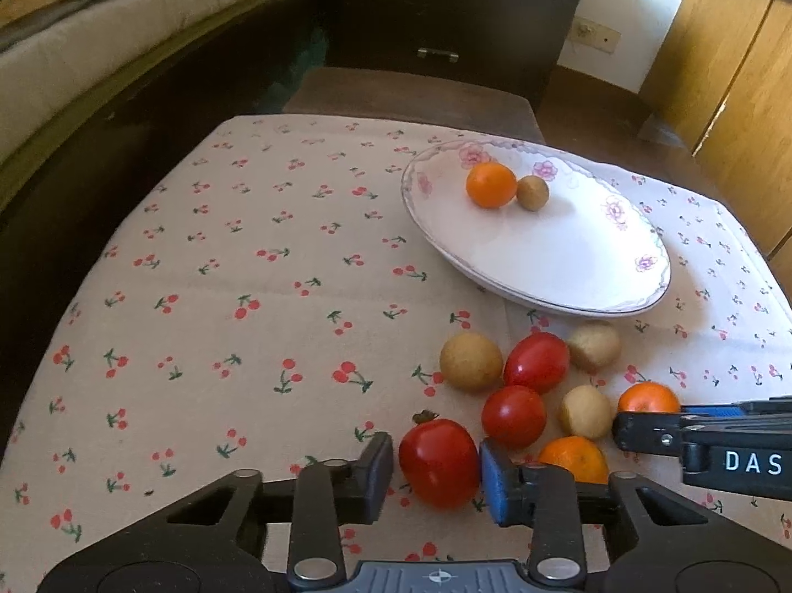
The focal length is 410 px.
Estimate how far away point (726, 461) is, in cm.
10.1
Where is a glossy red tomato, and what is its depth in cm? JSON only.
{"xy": [439, 460], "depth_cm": 14.3}
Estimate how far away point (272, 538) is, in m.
0.139
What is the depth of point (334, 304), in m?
0.212
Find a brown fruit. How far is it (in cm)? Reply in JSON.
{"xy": [533, 195], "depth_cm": 28.2}
